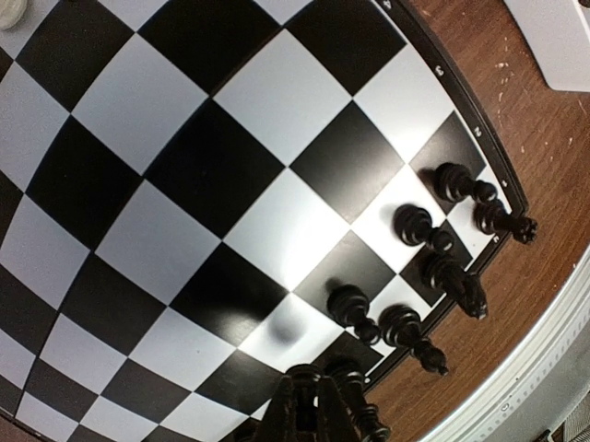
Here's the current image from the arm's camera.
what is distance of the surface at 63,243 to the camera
8.3 centimeters
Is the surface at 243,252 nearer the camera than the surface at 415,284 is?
yes
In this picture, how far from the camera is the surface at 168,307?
10.0 centimeters
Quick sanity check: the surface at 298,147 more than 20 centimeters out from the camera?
no
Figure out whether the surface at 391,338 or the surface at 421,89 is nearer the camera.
the surface at 421,89
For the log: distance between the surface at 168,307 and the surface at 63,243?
4.4 centimeters
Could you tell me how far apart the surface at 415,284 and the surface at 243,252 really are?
7.4 centimeters
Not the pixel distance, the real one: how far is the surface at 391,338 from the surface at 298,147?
8.6 centimeters
